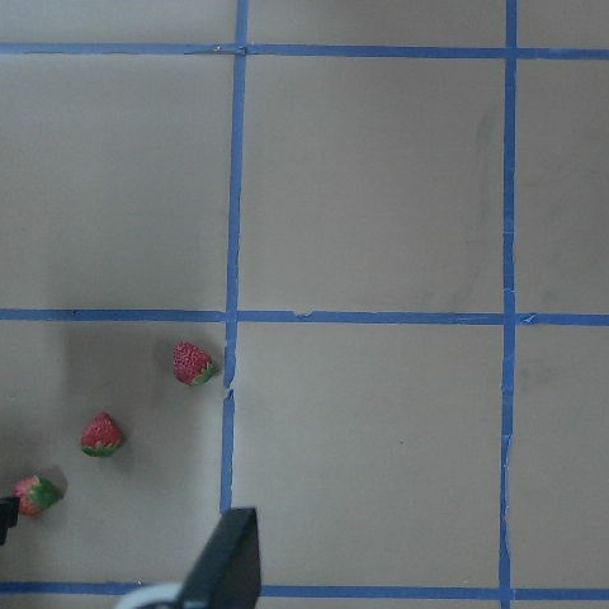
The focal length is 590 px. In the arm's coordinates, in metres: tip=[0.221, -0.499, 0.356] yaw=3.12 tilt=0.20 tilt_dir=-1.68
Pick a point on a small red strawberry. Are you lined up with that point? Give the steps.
Small red strawberry: pixel (193, 368)
Where the gripper would land: (401, 413)
Offset right in the picture: about -0.172 m
Offset up in the picture: about 0.043 m
Picture right, in the arm's axes = (cos(yaw), sin(yaw)) = (cos(3.12), sin(3.12)) = (-1.000, 0.022)
Picture up, in the arm's axes = (-sin(yaw), cos(yaw)) = (-0.022, -1.000)
Move = offset right * picture right + offset up * picture up = -0.172 * (-1.000, 0.022) + 0.043 * (-0.022, -1.000) = (0.171, -0.047) m
Target = tip + move = (0.221, -0.499) + (0.171, -0.047) = (0.392, -0.546) m
Length of the move = sqrt(0.171^2 + (-0.047)^2) = 0.177 m
Lined up (within 0.02 m)? 0.177 >= 0.02, so no
